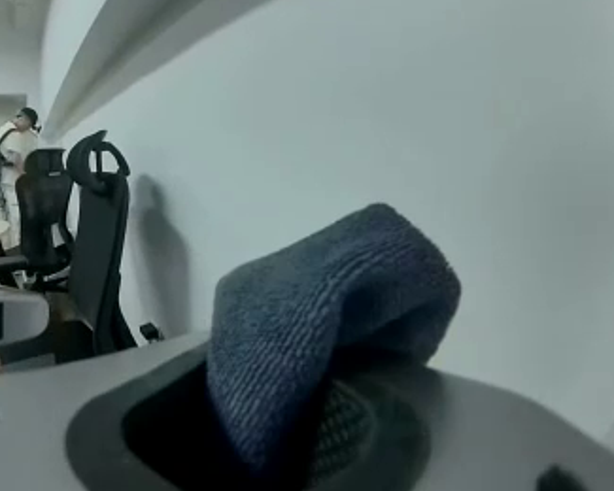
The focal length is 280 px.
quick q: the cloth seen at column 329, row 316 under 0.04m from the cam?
no
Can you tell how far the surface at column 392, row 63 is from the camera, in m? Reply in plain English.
Close to 0.298m.
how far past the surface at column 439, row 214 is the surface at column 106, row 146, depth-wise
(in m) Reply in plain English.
0.309m, approximately.
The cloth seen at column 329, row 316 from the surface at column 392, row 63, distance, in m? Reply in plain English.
I'd say 0.341m.
